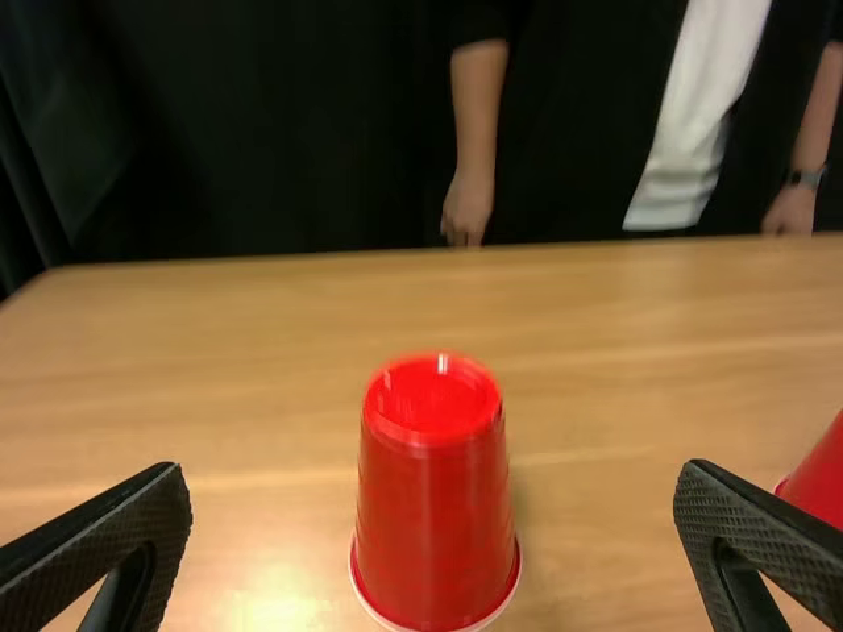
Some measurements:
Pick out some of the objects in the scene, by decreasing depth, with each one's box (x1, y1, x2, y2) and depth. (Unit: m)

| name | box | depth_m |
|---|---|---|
| black wristwatch | [785, 166, 827, 191] | 0.711 |
| black curtain | [0, 0, 452, 292] | 0.646 |
| red plastic cup | [349, 353, 522, 632] | 0.222 |

